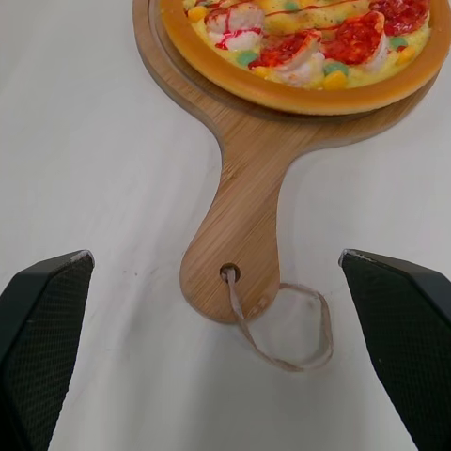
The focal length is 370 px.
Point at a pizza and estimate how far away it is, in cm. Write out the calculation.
Pixel: (309, 44)
Edge pixels: (209, 45), (425, 45)
Apparent size = 425 − 209 = 216 px
True size ≈ 11.2 cm
Depth = focal length × true size ÷ apparent size = 370 × 11.2 ÷ 216 = 19.2 cm
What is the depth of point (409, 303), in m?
0.073
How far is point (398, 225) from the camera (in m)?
0.168
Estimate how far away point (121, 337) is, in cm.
15.1
